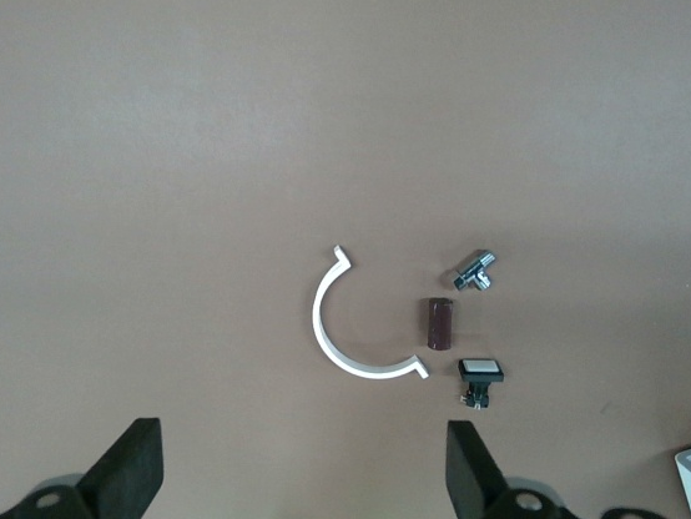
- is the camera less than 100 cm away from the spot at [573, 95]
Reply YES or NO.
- YES
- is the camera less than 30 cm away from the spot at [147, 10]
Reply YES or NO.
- NO
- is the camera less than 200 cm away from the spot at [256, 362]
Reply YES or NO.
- YES
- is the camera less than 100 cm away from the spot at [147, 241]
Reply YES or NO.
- YES
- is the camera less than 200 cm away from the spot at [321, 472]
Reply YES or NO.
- YES
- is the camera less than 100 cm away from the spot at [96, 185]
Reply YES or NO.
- YES
